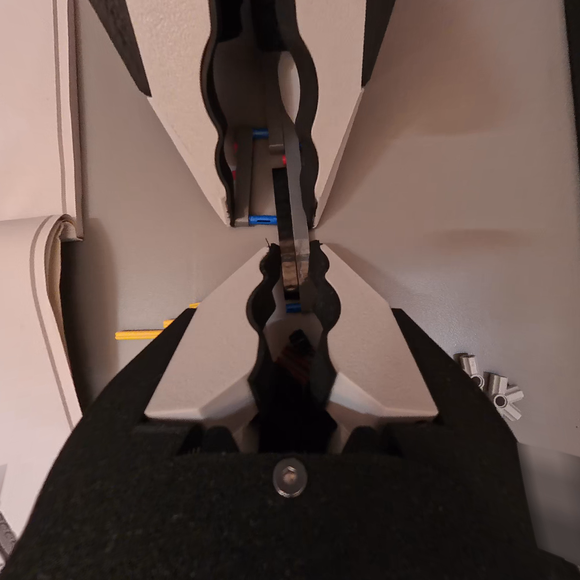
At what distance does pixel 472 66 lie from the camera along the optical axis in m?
0.154

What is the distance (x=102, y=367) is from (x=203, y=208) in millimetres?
100

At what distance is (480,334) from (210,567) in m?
0.155

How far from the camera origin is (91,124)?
0.518 ft

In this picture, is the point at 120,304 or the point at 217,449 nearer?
the point at 217,449

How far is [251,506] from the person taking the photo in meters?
0.047

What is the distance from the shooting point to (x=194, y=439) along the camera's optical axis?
6.2cm

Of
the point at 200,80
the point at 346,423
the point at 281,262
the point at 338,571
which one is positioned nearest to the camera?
the point at 338,571

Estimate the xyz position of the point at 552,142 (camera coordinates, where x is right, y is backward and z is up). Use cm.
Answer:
(14.6, -15.1, 8.2)

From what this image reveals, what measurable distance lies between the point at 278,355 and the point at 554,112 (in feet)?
0.669

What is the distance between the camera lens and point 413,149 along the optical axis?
0.501 feet

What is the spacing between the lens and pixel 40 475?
145 millimetres

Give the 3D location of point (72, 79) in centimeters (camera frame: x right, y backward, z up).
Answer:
(-12.3, -15.7, 11.9)

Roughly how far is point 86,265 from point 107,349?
47mm

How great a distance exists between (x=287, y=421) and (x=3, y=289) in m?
0.147

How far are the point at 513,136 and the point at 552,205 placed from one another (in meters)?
0.044

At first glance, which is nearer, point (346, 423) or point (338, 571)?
point (338, 571)

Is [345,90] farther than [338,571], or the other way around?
[345,90]

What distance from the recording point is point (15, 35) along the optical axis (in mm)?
158

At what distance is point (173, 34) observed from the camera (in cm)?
8.7

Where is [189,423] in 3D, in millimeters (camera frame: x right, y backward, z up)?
(-22, -64, -30)

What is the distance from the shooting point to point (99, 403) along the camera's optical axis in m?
0.067

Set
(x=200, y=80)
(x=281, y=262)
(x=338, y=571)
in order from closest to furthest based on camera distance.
(x=338, y=571) → (x=200, y=80) → (x=281, y=262)
